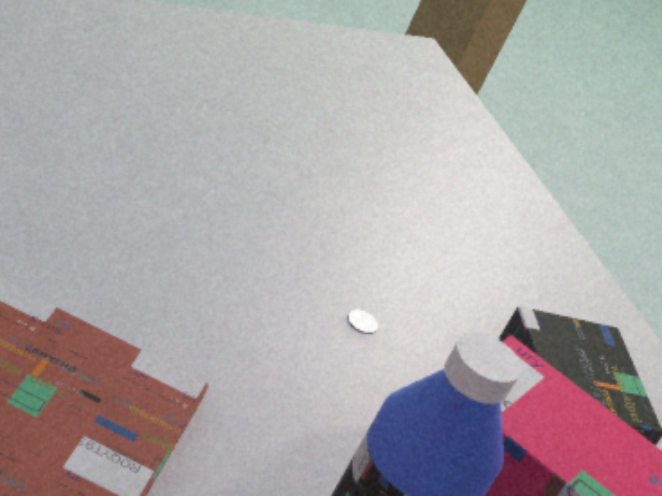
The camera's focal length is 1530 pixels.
How much is the distance from the surface at [36, 434] to the bottle located at [409, 491]? 0.183 metres
Find the distance between the bottle located at [409, 491] and the camera. 0.653 metres
Tell me the distance from the viewpoint to the surface at [240, 250]. 0.914 metres
What's the straight distance from the surface at [175, 115] over to the surface at [18, 317]? 0.265 metres
What's the camera depth reading for the surface at [36, 434]? 0.716 metres
